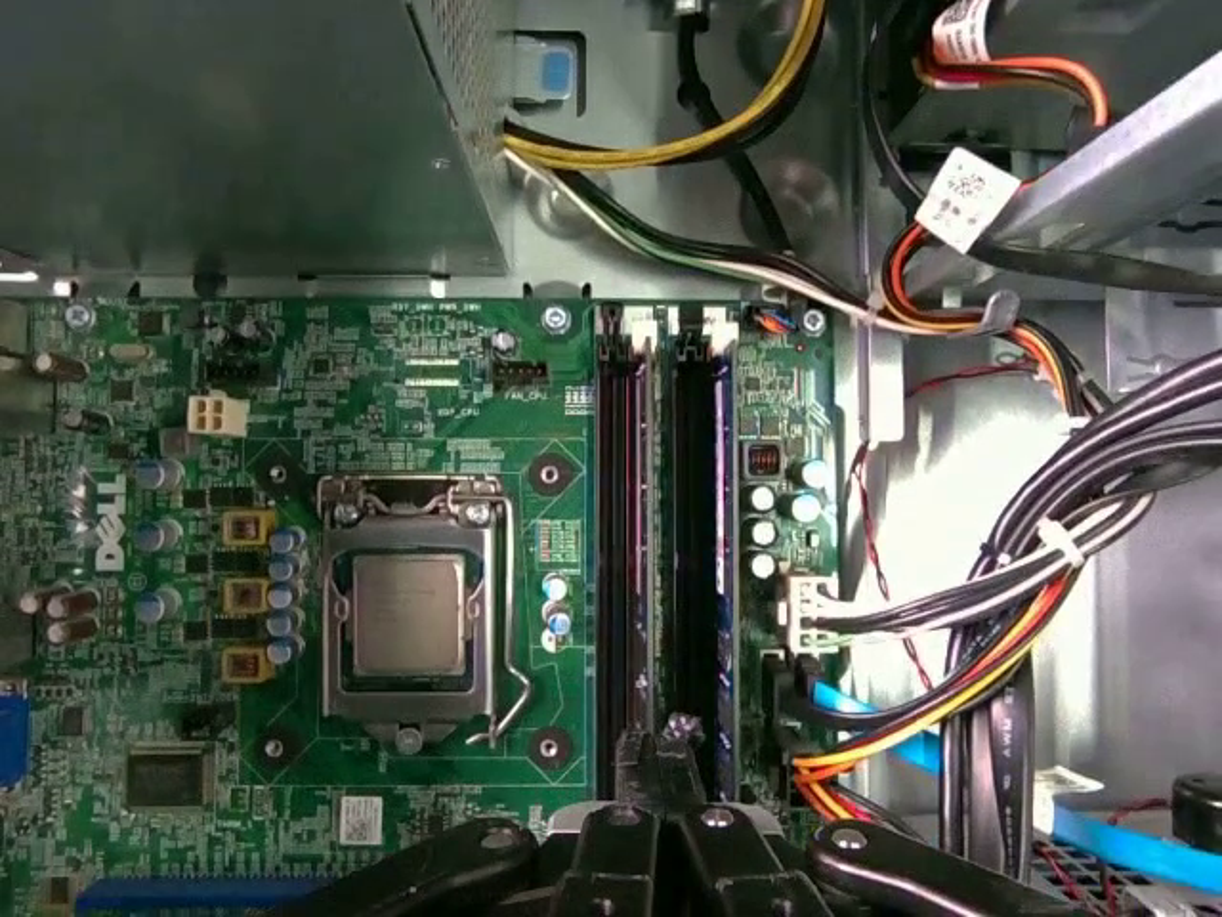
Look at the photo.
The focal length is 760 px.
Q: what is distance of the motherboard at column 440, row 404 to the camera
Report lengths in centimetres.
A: 21.1 centimetres
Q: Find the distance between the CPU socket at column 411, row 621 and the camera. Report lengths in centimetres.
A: 20.2 centimetres
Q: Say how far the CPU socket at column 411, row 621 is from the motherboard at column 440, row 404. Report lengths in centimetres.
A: 6.0 centimetres
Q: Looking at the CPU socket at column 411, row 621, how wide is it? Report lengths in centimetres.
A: 4.5 centimetres
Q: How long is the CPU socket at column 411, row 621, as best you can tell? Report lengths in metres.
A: 0.074 metres
